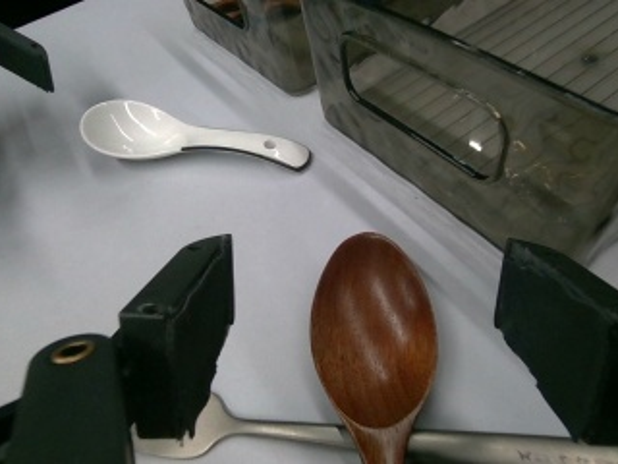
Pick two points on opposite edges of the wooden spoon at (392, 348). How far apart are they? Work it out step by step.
Actual span ~ 4.1 cm
Edges: (311, 348), (437, 348)
Apparent span = 437 - 311 = 126 px
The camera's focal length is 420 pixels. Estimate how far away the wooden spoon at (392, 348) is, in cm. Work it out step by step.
Distance from the camera = focal length * actual span / apparent span = 420 * 4.1 / 126 = 13.7 cm
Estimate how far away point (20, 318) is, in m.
0.189
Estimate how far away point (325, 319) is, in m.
0.140
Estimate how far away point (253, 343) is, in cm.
16.0
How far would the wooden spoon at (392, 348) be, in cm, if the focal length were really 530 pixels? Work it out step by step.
Distance from the camera = focal length * actual span / apparent span = 530 * 4.1 / 126 = 17.2 cm
